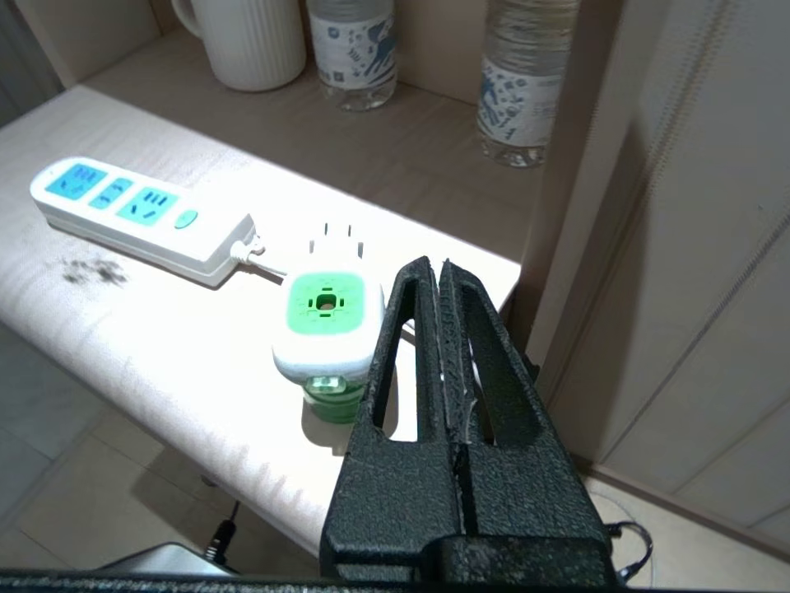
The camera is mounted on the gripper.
(1) Width of the white power strip near <174, 227> please. In meters, please. Just the number.
Solution: 0.059
(2) How far does the camera sit from the white power strip near <174, 227> (meters)? Just the number.
Solution: 0.364
